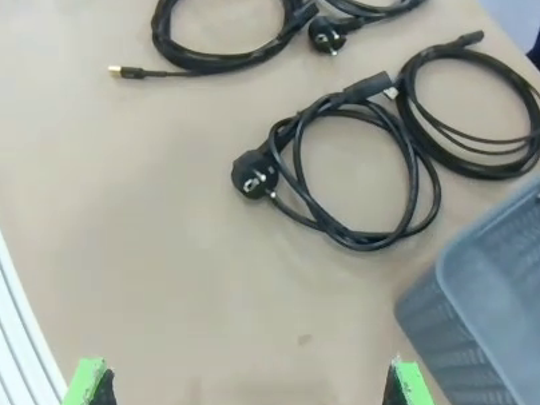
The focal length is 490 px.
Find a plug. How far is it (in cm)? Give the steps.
Pixel: (254, 170)
Opposite edges: (240, 156), (268, 194)
Span in pixels = sqrt((268 - 240)**2 + (194 - 156)**2) = 47 px
True span ~ 3.9 cm
Depth = focal length * true span / span in pixels = 490 * 3.9 / 47 = 40.7 cm
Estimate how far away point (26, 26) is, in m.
0.466
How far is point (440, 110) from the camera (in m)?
0.475
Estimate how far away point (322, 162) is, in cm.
44.2
